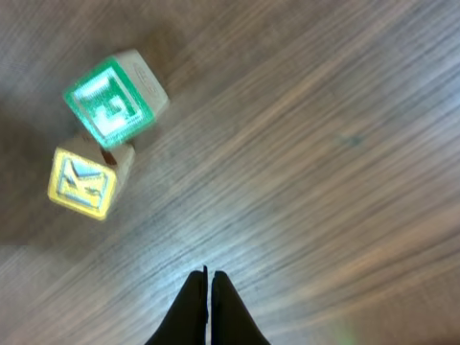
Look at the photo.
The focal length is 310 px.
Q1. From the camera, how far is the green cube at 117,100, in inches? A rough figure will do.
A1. 5

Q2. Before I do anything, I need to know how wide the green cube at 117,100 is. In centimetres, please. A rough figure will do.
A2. 4

